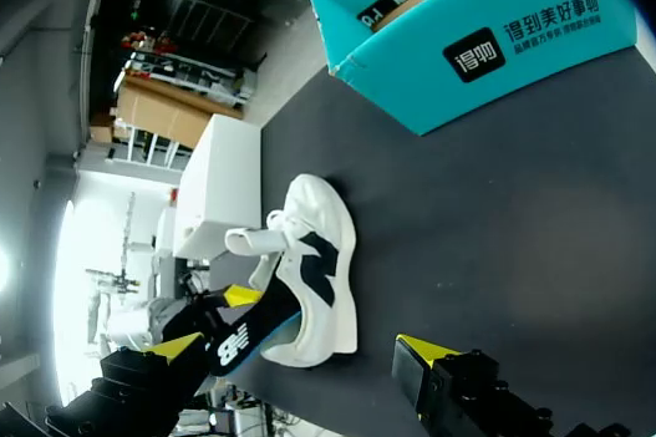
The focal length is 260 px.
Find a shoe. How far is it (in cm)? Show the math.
Location: (306, 244)
Edge pixels: (282, 211), (329, 355)
Span in pixels = sqrt((329 - 282)^2 + (355 - 211)^2) = 151 px
True span: about 20.9 cm
Distance = focal length * true span / span in pixels = 260 * 20.9 / 151 = 36.0 cm
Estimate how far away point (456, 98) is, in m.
0.220
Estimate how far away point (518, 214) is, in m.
0.194
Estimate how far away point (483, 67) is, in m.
0.167
